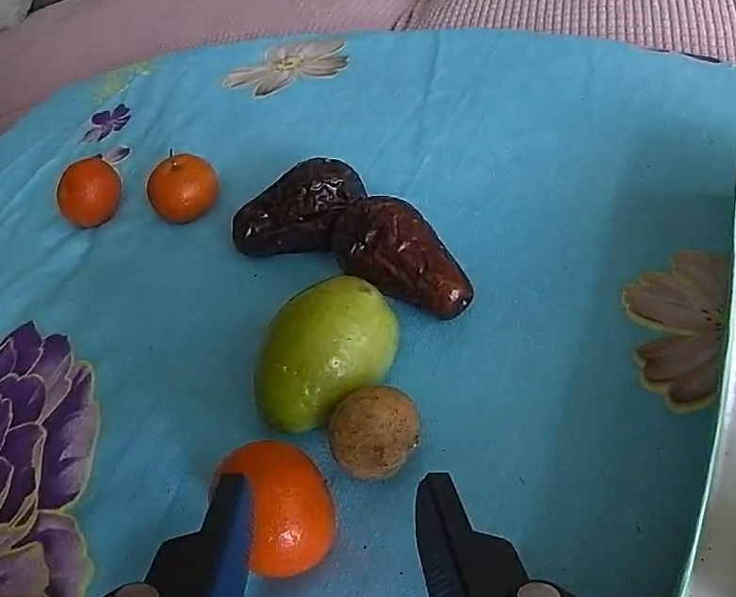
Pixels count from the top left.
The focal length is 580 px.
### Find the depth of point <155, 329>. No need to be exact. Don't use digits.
Twenty-two centimetres.

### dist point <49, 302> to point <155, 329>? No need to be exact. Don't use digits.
Eight centimetres.

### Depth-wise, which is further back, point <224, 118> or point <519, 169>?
Point <224, 118>.

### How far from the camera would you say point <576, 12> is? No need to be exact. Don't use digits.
Thirty-six centimetres.

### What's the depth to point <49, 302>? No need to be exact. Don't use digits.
Twenty-five centimetres.

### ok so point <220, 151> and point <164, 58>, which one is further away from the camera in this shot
Point <164, 58>.

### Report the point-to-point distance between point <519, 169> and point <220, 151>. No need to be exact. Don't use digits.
Sixteen centimetres.

